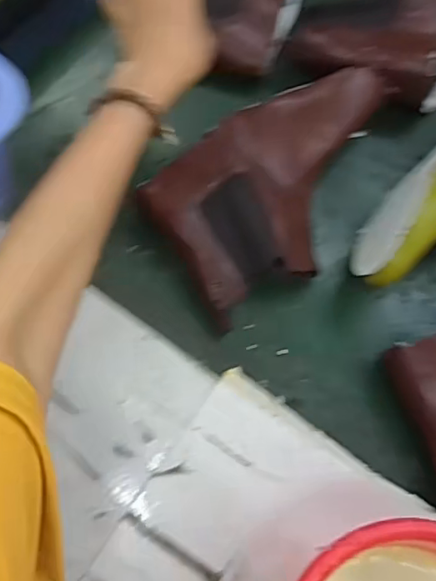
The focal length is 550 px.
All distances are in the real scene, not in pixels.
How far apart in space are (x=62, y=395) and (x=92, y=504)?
84mm

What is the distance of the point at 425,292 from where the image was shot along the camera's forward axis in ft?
1.803

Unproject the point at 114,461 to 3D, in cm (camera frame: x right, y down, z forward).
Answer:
(-8.0, 13.0, 42.7)

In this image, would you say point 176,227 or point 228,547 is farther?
point 176,227

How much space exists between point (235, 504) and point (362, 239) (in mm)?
262

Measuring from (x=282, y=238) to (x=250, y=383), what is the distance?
0.443 feet

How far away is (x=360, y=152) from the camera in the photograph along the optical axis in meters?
0.619

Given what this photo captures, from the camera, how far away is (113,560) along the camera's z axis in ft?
1.330

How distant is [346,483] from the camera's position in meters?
0.439

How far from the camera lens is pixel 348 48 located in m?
0.571

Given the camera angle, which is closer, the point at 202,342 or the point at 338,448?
the point at 338,448

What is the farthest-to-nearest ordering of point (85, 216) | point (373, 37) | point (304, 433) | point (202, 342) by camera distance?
point (373, 37) → point (202, 342) → point (304, 433) → point (85, 216)

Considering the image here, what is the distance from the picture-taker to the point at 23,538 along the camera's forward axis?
223mm

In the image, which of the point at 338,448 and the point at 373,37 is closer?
the point at 338,448

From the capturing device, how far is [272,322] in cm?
52.0

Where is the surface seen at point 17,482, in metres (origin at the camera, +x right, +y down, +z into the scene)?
(-0.085, 0.080, 0.232)

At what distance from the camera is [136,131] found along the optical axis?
380 millimetres

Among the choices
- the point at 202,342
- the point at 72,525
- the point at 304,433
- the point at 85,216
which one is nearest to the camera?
the point at 85,216

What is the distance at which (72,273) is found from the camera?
336 mm

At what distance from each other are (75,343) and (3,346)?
0.154m

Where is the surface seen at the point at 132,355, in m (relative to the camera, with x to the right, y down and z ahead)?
(-0.071, 0.053, 0.454)

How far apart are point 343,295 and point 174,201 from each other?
18.9 centimetres
